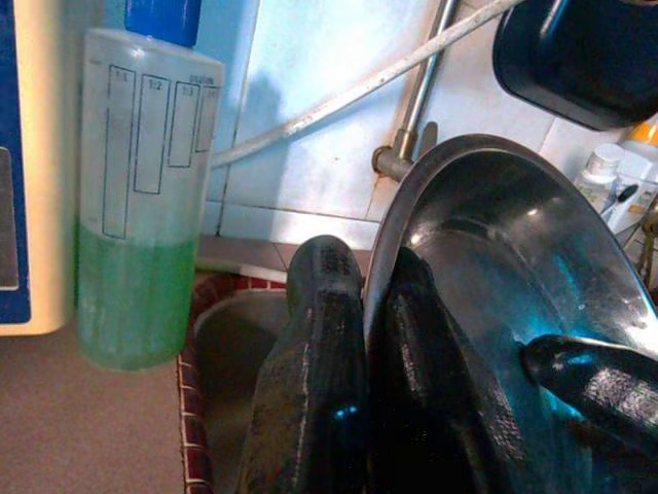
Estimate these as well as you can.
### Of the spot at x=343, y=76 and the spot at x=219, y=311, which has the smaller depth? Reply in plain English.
The spot at x=219, y=311, by the look of it.

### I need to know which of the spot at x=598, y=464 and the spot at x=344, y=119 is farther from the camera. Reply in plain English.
The spot at x=344, y=119 is further away.

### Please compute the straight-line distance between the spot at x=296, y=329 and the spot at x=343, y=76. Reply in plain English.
Best guess: 374 millimetres.

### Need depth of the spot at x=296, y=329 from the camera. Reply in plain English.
Its depth is about 68 millimetres.

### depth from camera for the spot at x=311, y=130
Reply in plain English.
About 411 millimetres.

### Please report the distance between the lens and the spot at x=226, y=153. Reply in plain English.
It's roughly 388 millimetres from the lens.

